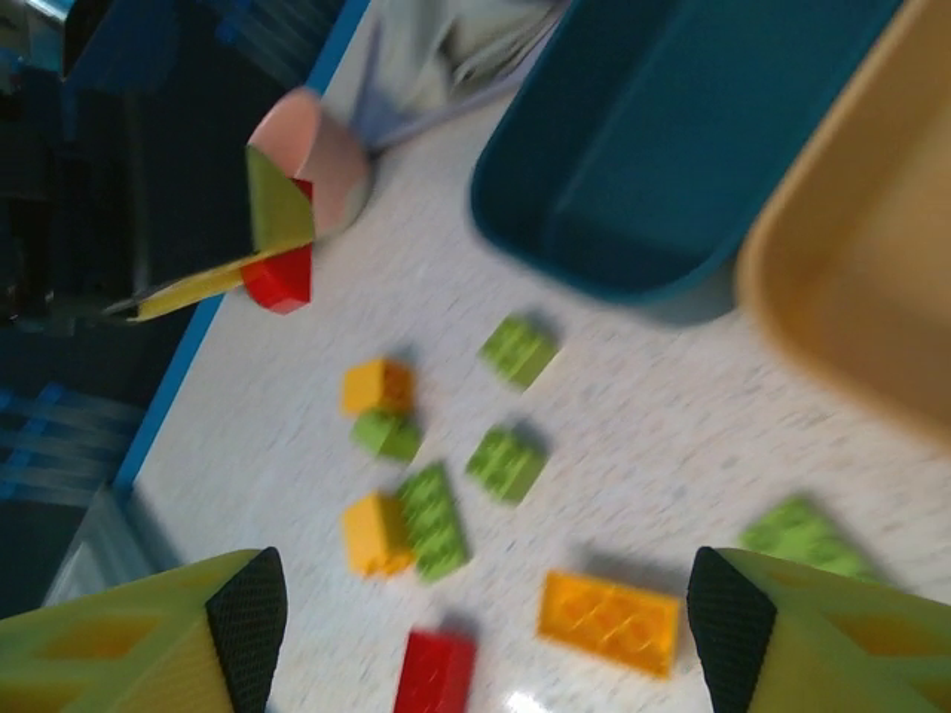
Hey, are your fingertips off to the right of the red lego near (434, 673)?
yes
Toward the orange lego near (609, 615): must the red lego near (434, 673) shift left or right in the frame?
right
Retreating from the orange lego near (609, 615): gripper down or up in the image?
up
